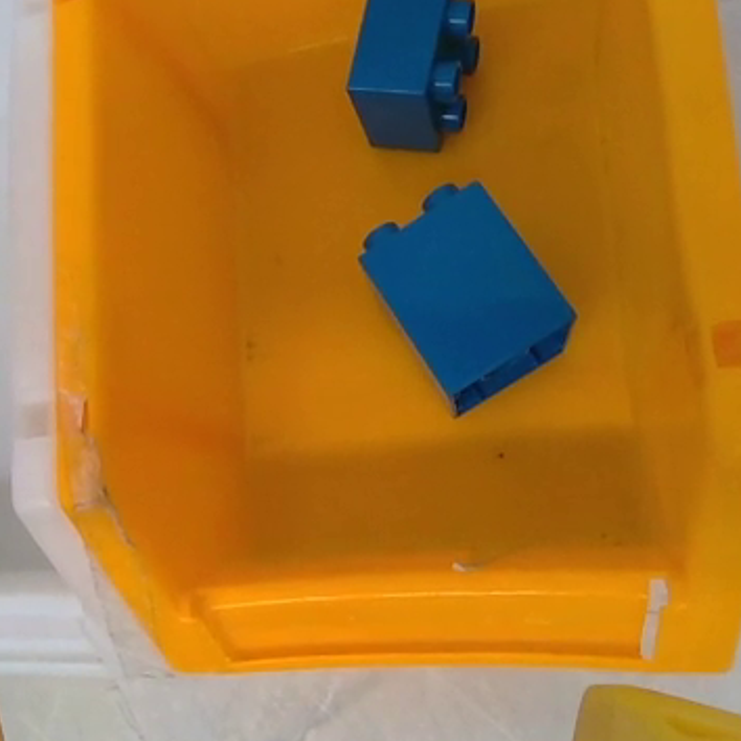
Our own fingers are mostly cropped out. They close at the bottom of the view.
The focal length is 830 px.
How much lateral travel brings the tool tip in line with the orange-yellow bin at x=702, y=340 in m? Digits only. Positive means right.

0.064

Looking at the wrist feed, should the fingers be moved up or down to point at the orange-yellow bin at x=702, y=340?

up

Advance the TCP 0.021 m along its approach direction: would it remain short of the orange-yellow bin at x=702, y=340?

Yes.

